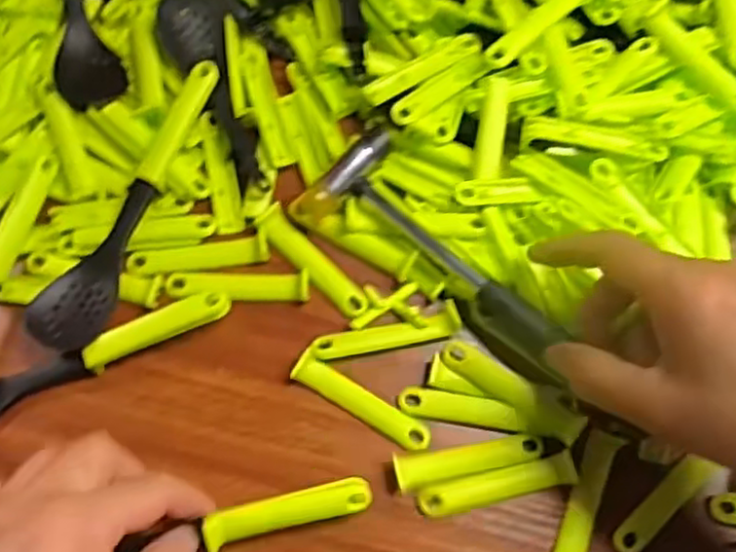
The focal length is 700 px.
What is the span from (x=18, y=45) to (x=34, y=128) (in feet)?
0.19

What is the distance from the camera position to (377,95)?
39.5cm

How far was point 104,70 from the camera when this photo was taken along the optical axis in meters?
0.41

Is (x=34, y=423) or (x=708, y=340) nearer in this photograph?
(x=708, y=340)

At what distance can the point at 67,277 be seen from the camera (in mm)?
362

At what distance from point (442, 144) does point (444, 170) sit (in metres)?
0.01

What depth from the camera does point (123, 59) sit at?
0.42m

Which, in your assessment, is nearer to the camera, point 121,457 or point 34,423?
point 121,457

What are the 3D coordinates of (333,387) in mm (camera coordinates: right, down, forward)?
(-18, 57, 353)

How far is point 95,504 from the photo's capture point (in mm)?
260

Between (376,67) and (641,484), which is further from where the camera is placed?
(376,67)

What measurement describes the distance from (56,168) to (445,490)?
0.27 meters

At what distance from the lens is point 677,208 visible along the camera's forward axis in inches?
15.56

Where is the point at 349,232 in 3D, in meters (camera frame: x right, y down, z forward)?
(-0.010, -0.023, 0.377)

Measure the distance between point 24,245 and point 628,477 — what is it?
1.102 ft

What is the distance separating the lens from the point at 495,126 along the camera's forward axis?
394 millimetres

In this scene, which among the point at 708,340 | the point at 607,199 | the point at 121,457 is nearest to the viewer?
the point at 708,340

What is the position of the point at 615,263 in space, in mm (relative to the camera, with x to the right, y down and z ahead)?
(106, -5, 309)

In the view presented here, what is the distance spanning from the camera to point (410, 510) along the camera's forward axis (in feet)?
1.09

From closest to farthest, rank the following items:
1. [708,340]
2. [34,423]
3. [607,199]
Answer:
[708,340] → [34,423] → [607,199]

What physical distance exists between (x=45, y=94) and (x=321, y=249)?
180 mm

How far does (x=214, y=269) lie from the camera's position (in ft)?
1.23

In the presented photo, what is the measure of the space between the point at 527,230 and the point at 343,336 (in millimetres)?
116
